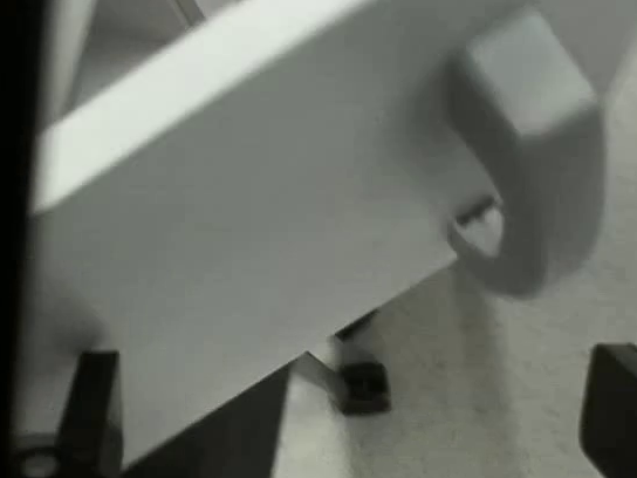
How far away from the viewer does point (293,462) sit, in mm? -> That's 888 millimeters.
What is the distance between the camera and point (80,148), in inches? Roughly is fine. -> It's roughly 5 inches from the lens.
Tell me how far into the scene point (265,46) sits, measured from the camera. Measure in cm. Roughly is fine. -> About 12 centimeters.
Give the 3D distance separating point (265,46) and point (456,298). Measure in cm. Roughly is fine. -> Around 81 centimeters, point to point.
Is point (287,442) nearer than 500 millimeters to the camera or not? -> No.
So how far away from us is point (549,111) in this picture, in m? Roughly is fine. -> It's 0.13 meters away.
